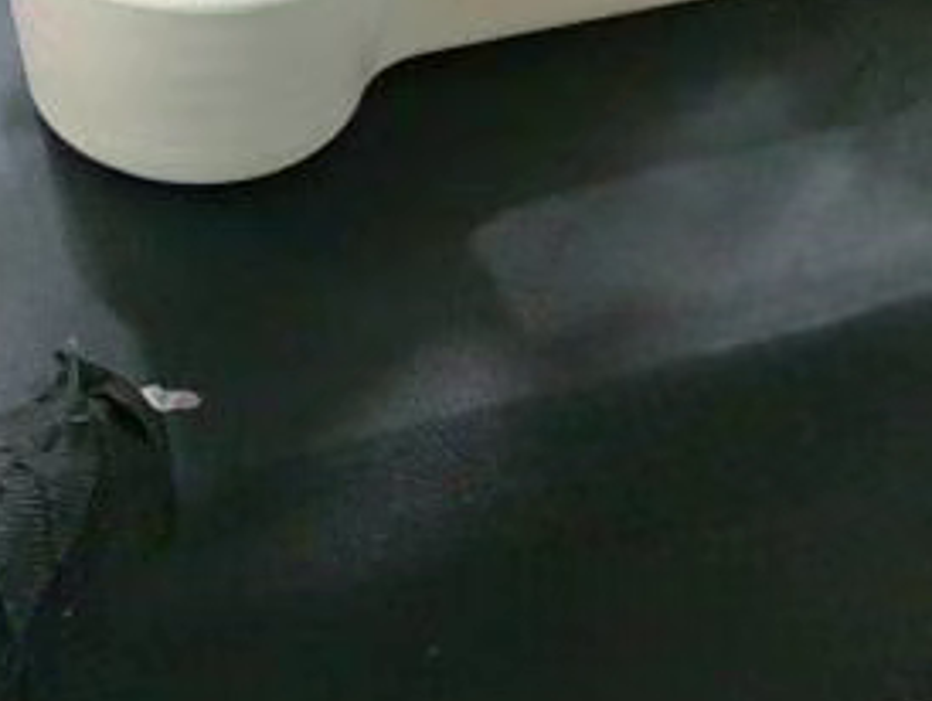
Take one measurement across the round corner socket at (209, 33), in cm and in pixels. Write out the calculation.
Actual size ≈ 5.2 cm
Endpoints: (13, 0), (378, 62)
Apparent size = √((378 − 13)² + (62 − 0)²) = 370 px
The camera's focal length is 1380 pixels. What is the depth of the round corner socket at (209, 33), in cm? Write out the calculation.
Distance = focal length × actual size / apparent size = 1380 × 5.2 / 370 = 19.4 cm
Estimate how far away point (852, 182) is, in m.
0.226
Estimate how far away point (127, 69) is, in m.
0.180
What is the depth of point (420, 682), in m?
0.202
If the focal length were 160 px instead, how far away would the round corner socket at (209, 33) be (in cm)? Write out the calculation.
Distance = focal length × actual size / apparent size = 160 × 5.2 / 370 = 2.2 cm
